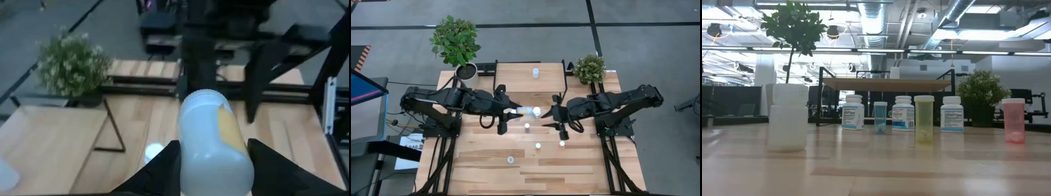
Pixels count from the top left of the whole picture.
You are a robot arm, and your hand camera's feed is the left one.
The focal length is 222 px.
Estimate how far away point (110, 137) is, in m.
0.60
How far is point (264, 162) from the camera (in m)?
0.08
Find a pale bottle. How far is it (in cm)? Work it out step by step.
Location: (214, 148)
Endpoints: (180, 149), (246, 147)
Apparent size = √((246 − 180)² + (149 − 147)²) = 66 px
Actual size ≈ 2.8 cm
Distance = focal length × actual size / apparent size = 222 × 2.8 / 66 = 9.4 cm
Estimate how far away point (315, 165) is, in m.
0.53
